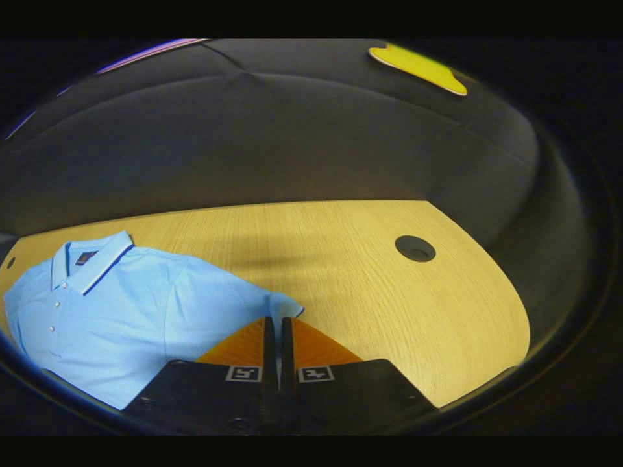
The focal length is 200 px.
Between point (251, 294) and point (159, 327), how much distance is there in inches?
3.90

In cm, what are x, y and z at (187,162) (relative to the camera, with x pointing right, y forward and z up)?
(-16.0, 20.8, 11.5)

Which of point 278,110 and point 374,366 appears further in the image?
point 278,110

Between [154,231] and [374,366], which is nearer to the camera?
[374,366]

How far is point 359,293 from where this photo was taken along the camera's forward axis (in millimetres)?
182

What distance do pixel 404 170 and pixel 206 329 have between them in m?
0.38

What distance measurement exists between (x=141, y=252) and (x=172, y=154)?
158 mm

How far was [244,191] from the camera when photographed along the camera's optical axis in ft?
0.92

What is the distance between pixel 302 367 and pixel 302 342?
0.03 meters

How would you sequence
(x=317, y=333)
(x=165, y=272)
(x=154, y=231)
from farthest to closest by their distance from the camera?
1. (x=154, y=231)
2. (x=165, y=272)
3. (x=317, y=333)

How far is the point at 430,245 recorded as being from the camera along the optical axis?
258 millimetres

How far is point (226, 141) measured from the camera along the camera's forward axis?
202 millimetres

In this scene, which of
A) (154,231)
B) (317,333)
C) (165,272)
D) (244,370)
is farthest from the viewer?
(154,231)

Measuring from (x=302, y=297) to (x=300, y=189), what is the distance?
194 mm

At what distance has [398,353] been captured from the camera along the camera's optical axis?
126 mm

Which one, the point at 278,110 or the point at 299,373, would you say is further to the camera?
the point at 278,110

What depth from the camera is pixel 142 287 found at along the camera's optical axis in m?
0.14

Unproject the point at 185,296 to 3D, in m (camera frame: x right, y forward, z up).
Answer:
(-0.119, 0.150, -0.068)

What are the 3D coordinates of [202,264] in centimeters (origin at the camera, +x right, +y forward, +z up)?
(-11.5, 18.4, -3.7)

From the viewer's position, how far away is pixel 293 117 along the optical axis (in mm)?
197

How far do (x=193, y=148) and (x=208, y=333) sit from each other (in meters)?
0.24

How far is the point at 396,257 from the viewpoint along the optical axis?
23.0 cm

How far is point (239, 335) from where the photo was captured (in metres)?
0.10
